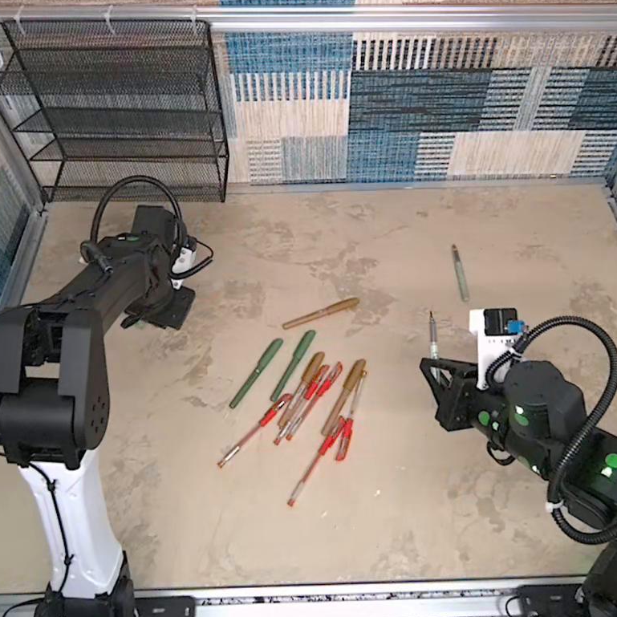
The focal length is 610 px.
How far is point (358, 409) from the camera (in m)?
0.932
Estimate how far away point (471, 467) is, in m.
0.876
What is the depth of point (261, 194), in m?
1.237
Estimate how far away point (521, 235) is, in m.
1.155
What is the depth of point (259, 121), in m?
1.144
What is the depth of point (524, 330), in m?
0.669
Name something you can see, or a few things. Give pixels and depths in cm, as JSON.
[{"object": "red gel pen", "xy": [266, 419], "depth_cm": 92.2}, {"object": "red gel pen", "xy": [331, 436], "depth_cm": 90.4}, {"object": "red gel pen short", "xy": [348, 432], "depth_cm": 90.6}, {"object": "red gel pen", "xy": [314, 400], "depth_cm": 94.0}, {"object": "brown pen", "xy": [309, 374], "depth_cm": 95.8}, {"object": "black wire mesh shelf", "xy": [102, 111], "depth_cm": 111.1}]
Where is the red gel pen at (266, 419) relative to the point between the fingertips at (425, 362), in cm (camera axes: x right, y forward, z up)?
-21.4, 13.9, -11.3
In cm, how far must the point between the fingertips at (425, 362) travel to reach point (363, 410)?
19.4
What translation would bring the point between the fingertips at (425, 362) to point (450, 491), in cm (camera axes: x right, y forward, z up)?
4.8, 7.0, -19.4
